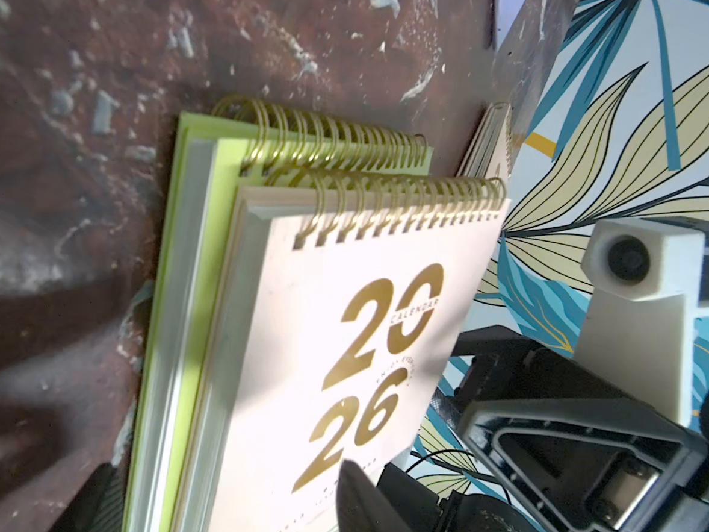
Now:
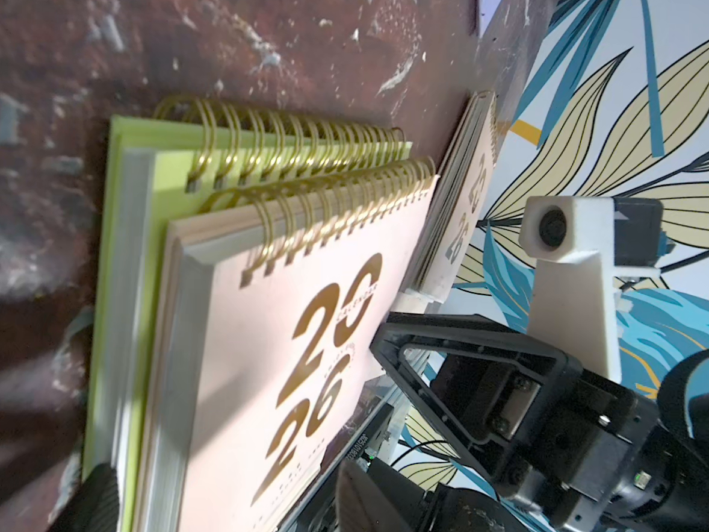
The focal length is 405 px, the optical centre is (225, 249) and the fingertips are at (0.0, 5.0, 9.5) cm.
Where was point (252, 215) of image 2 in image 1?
[309, 195]
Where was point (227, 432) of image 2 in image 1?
[267, 400]
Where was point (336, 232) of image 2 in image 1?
[389, 225]
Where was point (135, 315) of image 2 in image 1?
[192, 282]
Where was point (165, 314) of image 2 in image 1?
[227, 268]
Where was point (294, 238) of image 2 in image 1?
[344, 217]
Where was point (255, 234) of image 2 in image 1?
[309, 208]
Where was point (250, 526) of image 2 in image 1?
[291, 518]
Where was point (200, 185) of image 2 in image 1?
[252, 172]
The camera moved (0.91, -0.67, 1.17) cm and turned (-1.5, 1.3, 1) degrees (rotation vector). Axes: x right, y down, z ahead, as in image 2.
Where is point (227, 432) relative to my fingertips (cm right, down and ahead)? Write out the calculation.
In image 1: (267, 400)
Lens distortion: small
Corrected for the turn = (267, 400) rotated by (1.5, -1.3, -1) degrees = (260, 387)
Parallax in y = 387 - 432 = -45 px
Pixels from centre = 387 - 249 = 138 px
Depth = (focal length * move down - pixels from centre * move ahead) / parallax = (405 * (-0.67) - 138 * 1.17) / (-45) = (-271.35 - 161.46) / (-45) = -432.81 / (-45) = 9.6 cm
Right of the camera ~ 0.0 cm
Down from the camera ~ 4.1 cm
Offset = (right, down, depth) - fingertips = (0.0, 4.1, 9.6) - (0.0, 5.0, 9.5) = (0.0, -0.9, 0.1) cm
Between the fingers? maybe
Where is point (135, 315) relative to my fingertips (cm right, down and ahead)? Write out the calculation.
In image 1: (192, 282)
Lens distortion: small
Corrected for the turn = (192, 282) rotated by (1.5, -1.3, -1) degrees = (183, 272)
Parallax in x = 183 - 135 = 48 px
Pixels from centre = 183 - 225 = -42 px
Depth = (focal length * move right - pixels from centre * move ahead) / parallax = (405 * 0.91 - (-42) * 1.17) / 48 = (368.55 - (-49.14)) / 48 = 417.69 / 48 = 8.7 cm
Right of the camera = (x - centre x) * depth / focal length = (135 - 225) * 8.7 / 405 = -1.9 cm
Down from the camera = (y - centre y) * depth / focal length = (315 - 249) * 8.7 / 405 = 1.4 cm
Offset = (right, down, depth) - fingertips = (-1.9, 1.4, 8.7) - (0.0, 5.0, 9.5) = (-1.9, -3.6, -0.8) cm
Between the fingers? no
